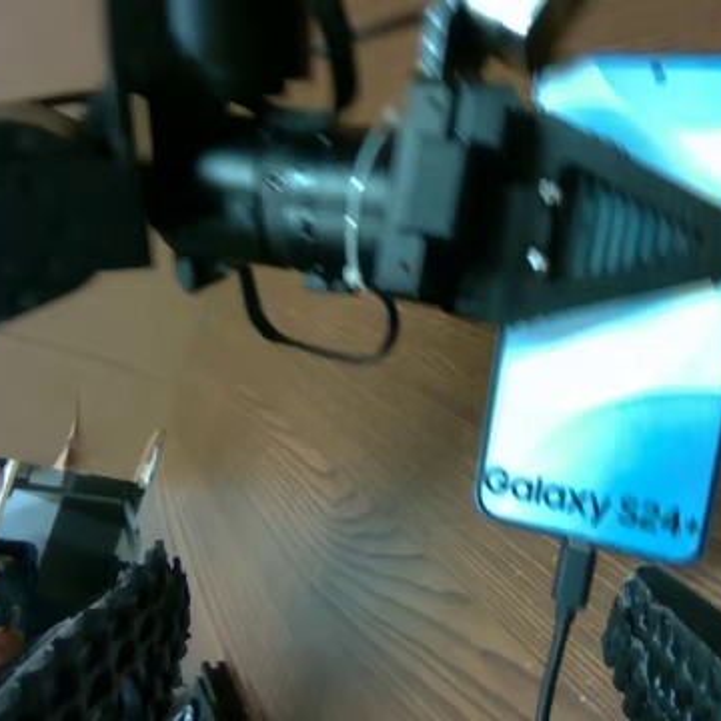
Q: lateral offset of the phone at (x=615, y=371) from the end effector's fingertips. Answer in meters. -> Right 0.063 m.
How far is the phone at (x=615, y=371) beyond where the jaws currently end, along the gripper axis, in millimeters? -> 116 mm.
